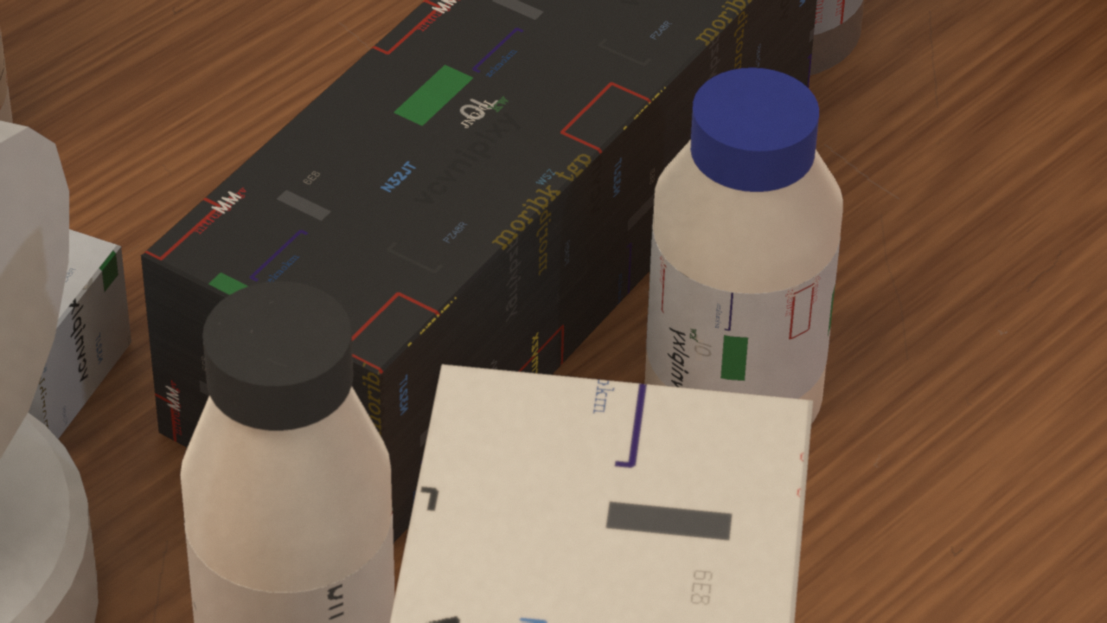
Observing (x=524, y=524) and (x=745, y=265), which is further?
(x=745, y=265)

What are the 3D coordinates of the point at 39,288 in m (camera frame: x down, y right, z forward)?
(-0.005, -0.112, 0.703)

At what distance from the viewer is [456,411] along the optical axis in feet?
1.82

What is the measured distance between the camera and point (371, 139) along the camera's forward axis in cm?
80.1

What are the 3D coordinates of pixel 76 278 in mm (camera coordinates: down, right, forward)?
(-8, -119, 804)

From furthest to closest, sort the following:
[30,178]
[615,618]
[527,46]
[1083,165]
1. [1083,165]
2. [527,46]
3. [30,178]
4. [615,618]

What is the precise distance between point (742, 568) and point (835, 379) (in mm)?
306

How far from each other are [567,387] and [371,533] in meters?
0.13

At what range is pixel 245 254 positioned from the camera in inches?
30.34

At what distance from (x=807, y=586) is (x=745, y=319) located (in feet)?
0.22

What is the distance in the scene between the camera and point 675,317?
0.79 metres

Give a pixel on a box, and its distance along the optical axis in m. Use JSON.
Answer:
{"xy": [462, 195], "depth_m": 0.787}

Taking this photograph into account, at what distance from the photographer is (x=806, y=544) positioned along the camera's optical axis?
2.600 ft

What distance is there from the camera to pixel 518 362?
31.88 inches

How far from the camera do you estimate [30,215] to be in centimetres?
68.8

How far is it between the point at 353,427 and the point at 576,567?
142mm

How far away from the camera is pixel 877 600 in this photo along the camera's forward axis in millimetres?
780

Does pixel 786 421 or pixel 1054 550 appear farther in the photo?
pixel 1054 550
